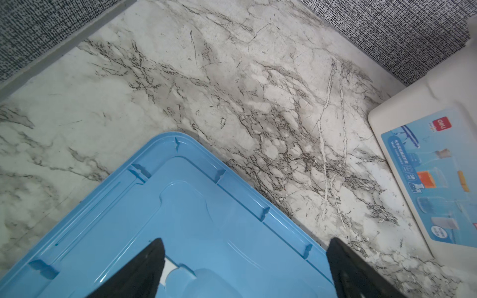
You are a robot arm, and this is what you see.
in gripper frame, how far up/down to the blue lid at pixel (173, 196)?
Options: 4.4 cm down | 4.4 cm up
4.4 cm down
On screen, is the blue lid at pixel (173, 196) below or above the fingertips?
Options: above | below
above
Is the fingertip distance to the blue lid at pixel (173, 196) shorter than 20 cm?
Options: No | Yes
Yes
